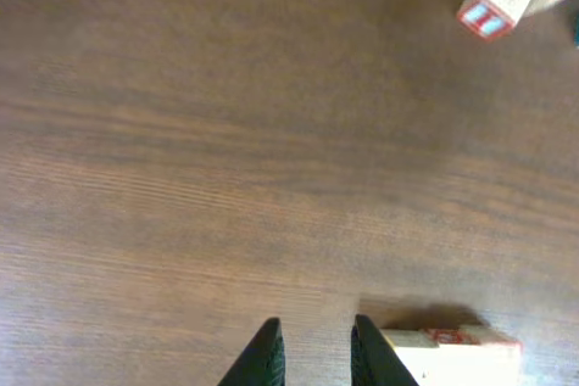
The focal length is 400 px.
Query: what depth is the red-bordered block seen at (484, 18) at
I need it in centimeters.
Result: 25.7 cm
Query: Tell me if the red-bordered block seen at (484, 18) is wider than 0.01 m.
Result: yes
